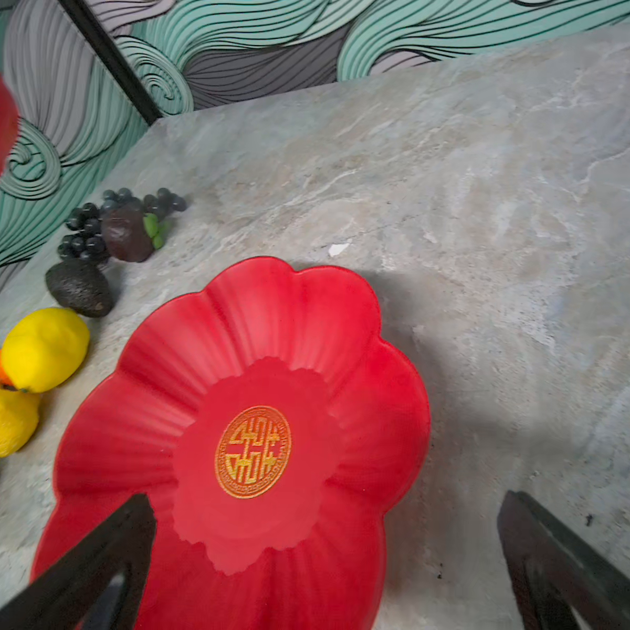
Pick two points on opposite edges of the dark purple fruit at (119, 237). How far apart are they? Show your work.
Physical size ≈ 4.7 cm
Opposite edges: (105, 243), (144, 228)
Size in the image = √((144 − 105)² + (243 − 228)²) = 42 px
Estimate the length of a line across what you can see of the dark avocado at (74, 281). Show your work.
Physical size ≈ 7.2 cm
Opposite edges: (60, 262), (100, 316)
Size in the image = √((100 − 60)² + (316 − 262)²) = 67 px
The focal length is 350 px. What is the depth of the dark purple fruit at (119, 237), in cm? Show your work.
Depth = focal length × physical size ÷ size in the image = 350 × 4.7 ÷ 42 = 39.2 cm
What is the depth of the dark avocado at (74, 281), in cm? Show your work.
Depth = focal length × physical size ÷ size in the image = 350 × 7.2 ÷ 67 = 37.6 cm
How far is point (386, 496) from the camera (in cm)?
16.4
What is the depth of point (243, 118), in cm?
58.9
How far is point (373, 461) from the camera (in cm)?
20.1
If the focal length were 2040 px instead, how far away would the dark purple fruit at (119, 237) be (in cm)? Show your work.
Depth = focal length × physical size ÷ size in the image = 2040 × 4.7 ÷ 42 = 228.3 cm
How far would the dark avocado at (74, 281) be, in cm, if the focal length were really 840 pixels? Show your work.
Depth = focal length × physical size ÷ size in the image = 840 × 7.2 ÷ 67 = 90.3 cm
